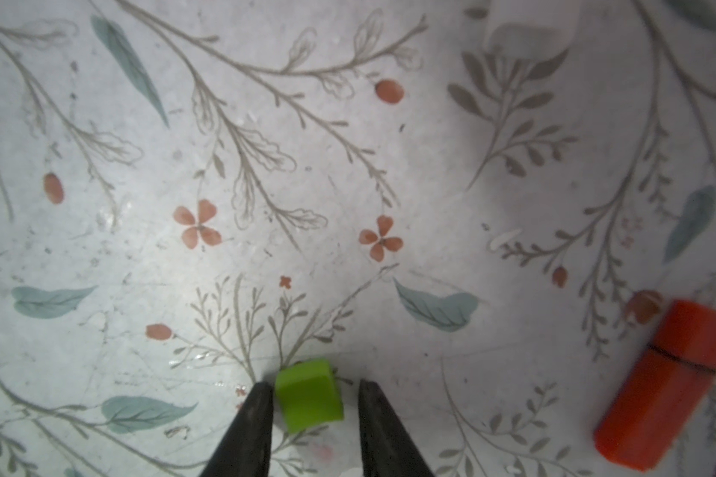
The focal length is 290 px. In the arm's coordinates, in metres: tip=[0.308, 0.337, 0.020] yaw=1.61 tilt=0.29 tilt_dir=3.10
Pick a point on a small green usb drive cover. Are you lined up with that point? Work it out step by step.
Small green usb drive cover: pixel (308, 400)
Going straight down, the gripper lands at: (317, 400)
Offset right in the picture ~ -0.003 m
Offset up in the picture ~ 0.005 m
Picture right, in the arm's axes = (cos(yaw), sin(yaw)) = (cos(1.61), sin(1.61)) = (-0.039, 0.999)
Picture up, in the arm's axes = (-sin(yaw), cos(yaw)) = (-0.999, -0.039)
Move = offset right * picture right + offset up * picture up = -0.003 * (-0.039, 0.999) + 0.005 * (-0.999, -0.039) = (-0.005, -0.003) m
New position = tip + move = (0.308, 0.337) + (-0.005, -0.003) = (0.303, 0.334) m
Distance to move = sqrt((-0.005)**2 + (-0.003)**2) = 0.006 m
Lined up (within 0.02 m)? 0.006 < 0.02, so yes
